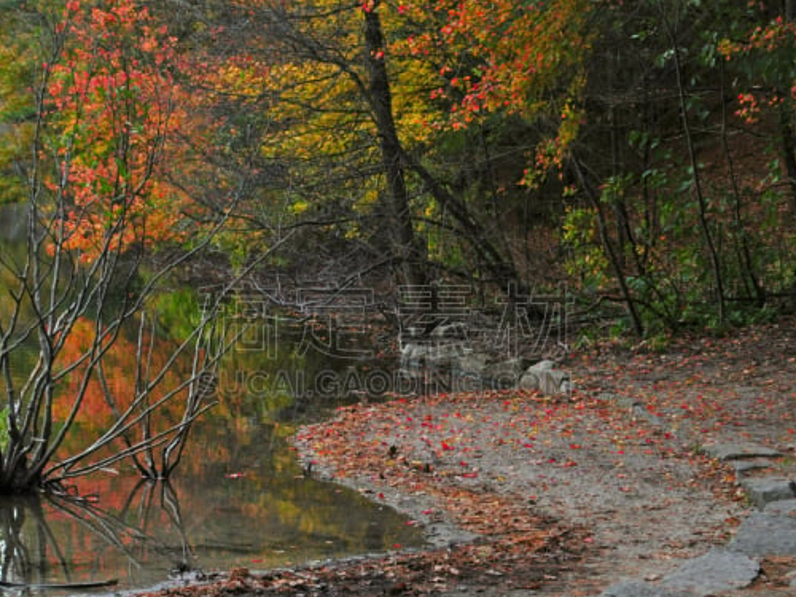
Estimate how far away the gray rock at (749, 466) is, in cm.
868.0
